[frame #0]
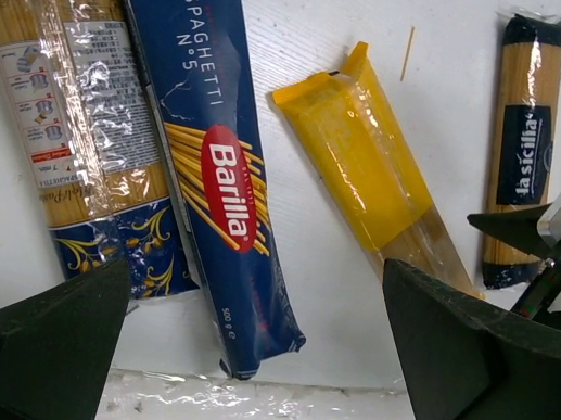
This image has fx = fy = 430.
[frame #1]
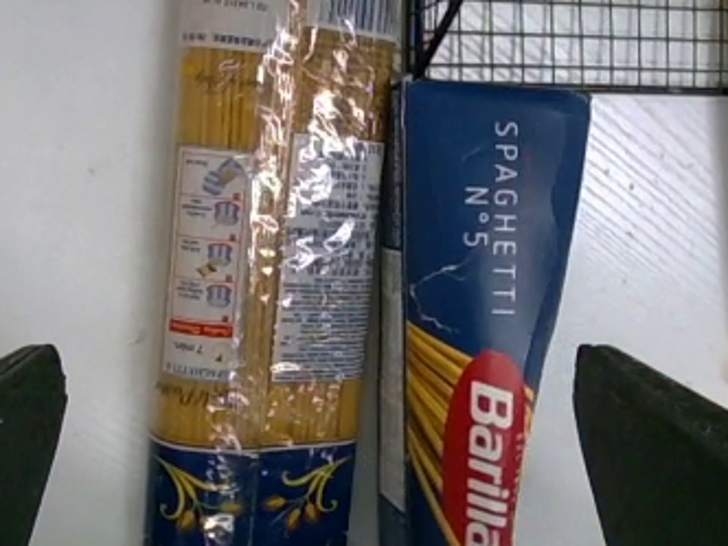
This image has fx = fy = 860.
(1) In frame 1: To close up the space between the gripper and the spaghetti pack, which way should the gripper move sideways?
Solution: Right
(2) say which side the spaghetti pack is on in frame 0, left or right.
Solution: Left
